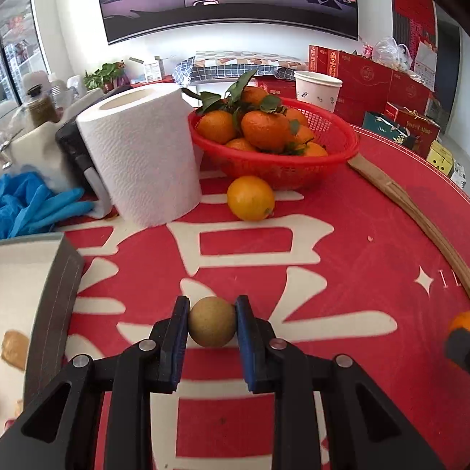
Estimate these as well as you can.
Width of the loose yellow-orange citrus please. 4 centimeters
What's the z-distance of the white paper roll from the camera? 13 centimeters
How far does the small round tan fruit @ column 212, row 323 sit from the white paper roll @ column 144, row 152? 11 centimeters
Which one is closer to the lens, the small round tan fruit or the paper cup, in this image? the small round tan fruit
